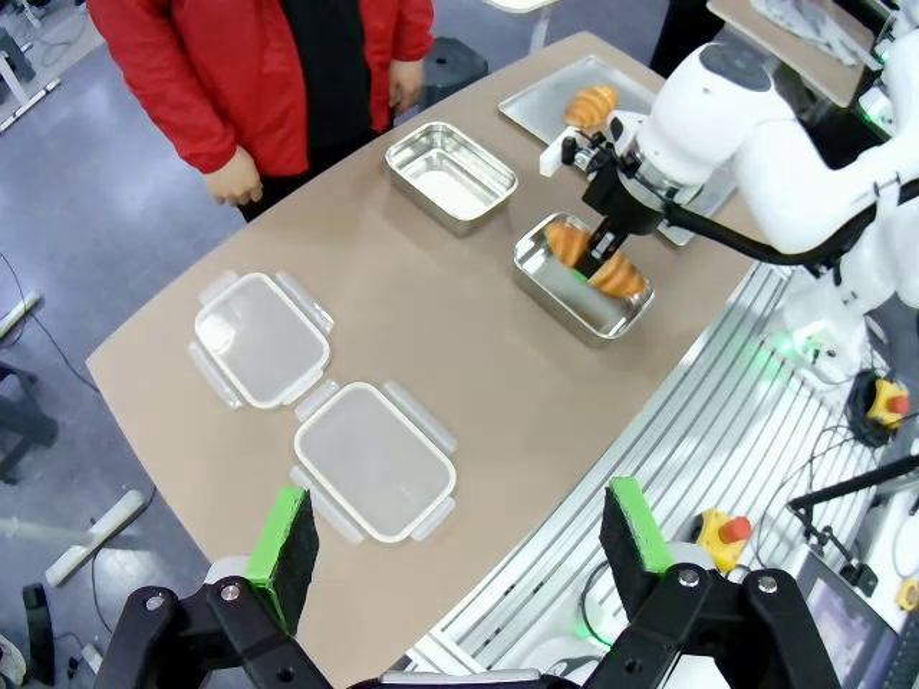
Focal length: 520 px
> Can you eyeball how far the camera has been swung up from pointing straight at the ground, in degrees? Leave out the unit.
24
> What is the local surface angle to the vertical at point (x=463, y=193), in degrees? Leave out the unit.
88
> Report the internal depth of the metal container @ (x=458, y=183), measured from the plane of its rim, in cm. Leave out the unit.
5
